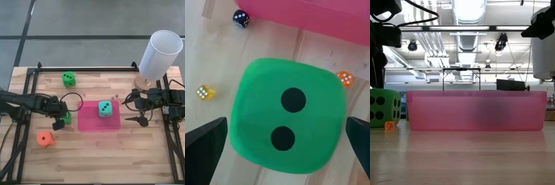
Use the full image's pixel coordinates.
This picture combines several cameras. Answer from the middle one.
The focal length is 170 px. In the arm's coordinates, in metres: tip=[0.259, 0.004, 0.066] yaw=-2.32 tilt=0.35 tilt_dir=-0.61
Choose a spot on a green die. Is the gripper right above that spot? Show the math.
Green die: at (287, 123)
Going straight down, the gripper lands at: (288, 122)
Error right in the image: about -0.001 m
Error up in the image: about -0.001 m
Image right, in the arm's axes = (cos(yaw), sin(yaw)) = (cos(-2.32), sin(-2.32)) = (-0.681, -0.732)
Image up, in the arm's axes = (-sin(yaw), cos(yaw)) = (0.732, -0.681)
Move = error right * image right + error up * image up = -0.001 * (-0.681, -0.732) + (-0.001) * (0.732, -0.681) = (0.000, 0.001) m
Target = tip + move = (0.259, 0.004) + (0.000, 0.001) = (0.259, 0.005) m
Distance to move = sqrt(0.000^2 + 0.001^2) = 0.001 m
Lined up (within 0.02 m)? 0.001 < 0.02, so yes
